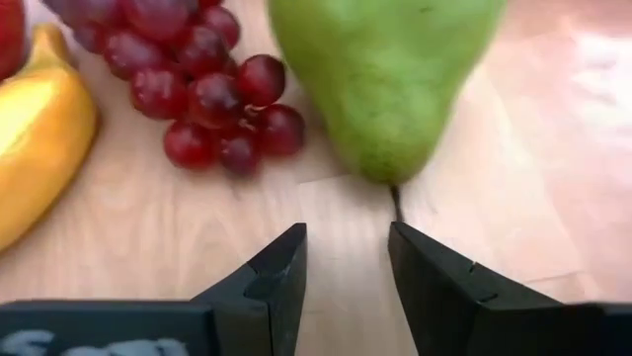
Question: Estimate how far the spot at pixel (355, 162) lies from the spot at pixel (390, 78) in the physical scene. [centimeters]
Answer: 2.8 centimeters.

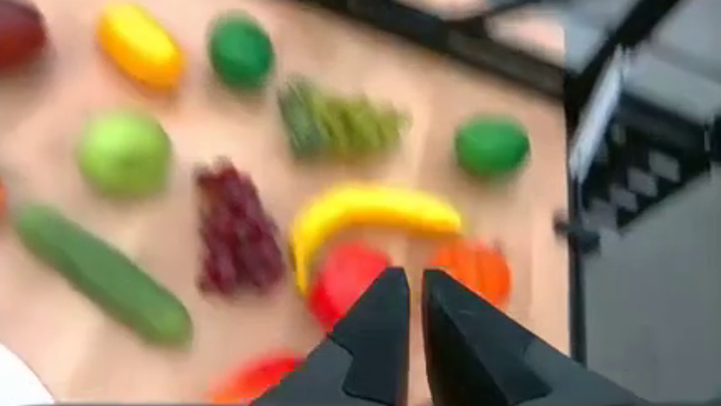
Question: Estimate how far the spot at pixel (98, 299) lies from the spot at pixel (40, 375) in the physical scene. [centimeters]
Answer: 6.5 centimeters.

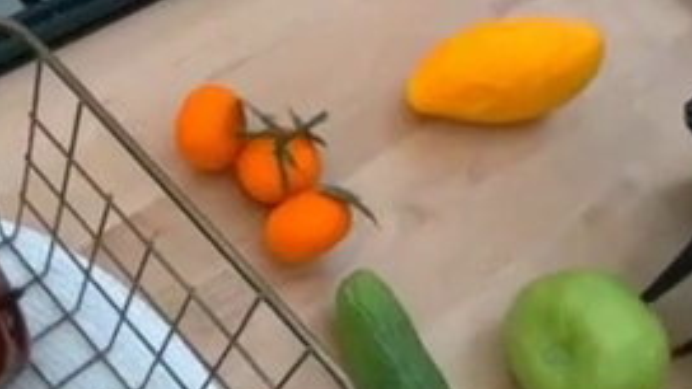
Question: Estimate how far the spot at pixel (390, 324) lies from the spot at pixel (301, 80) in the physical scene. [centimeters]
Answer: 17.5 centimeters.

